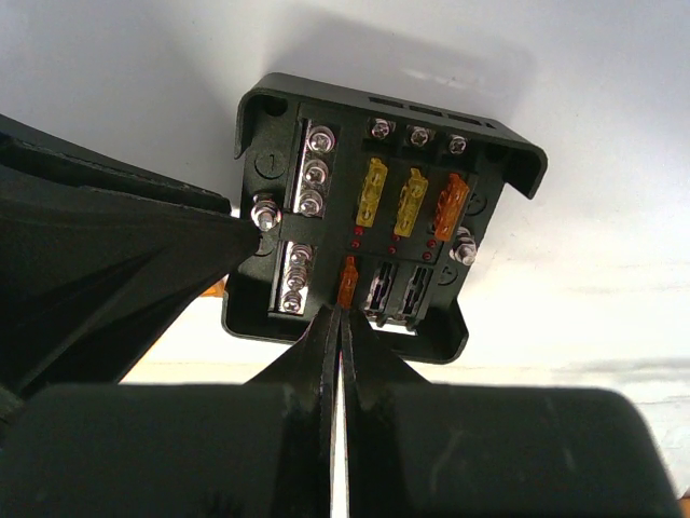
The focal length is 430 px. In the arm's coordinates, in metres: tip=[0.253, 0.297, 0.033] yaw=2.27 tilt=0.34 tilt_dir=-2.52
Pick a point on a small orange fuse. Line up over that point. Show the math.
Small orange fuse: pixel (348, 277)
Going straight down, the gripper lands at: (332, 270)
Error right in the picture ~ 0.006 m
Error up in the picture ~ 0.015 m
Picture right, in the arm's axes = (cos(yaw), sin(yaw)) = (cos(2.27), sin(2.27)) = (-0.644, 0.765)
Picture up, in the arm's axes = (-sin(yaw), cos(yaw)) = (-0.765, -0.644)
Move = error right * picture right + error up * picture up = 0.006 * (-0.644, 0.765) + 0.015 * (-0.765, -0.644) = (-0.015, -0.005) m
Target = tip + move = (0.253, 0.297) + (-0.015, -0.005) = (0.238, 0.292) m
Length of the move = sqrt((-0.015)**2 + (-0.005)**2) = 0.016 m
Lined up before moving (within 0.02 m)? 0.016 < 0.02, so yes
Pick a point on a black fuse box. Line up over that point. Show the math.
Black fuse box: pixel (372, 191)
Going straight down, the gripper lands at: (332, 270)
Error right in the picture ~ 0.013 m
Error up in the picture ~ 0.045 m
Picture right, in the arm's axes = (cos(yaw), sin(yaw)) = (cos(2.27), sin(2.27)) = (-0.644, 0.765)
Picture up, in the arm's axes = (-sin(yaw), cos(yaw)) = (-0.765, -0.644)
Move = error right * picture right + error up * picture up = 0.013 * (-0.644, 0.765) + 0.045 * (-0.765, -0.644) = (-0.043, -0.019) m
Target = tip + move = (0.253, 0.297) + (-0.043, -0.019) = (0.210, 0.278) m
Length of the move = sqrt((-0.043)**2 + (-0.019)**2) = 0.047 m
Lined up before moving (within 0.02 m)? 0.047 >= 0.02, so no
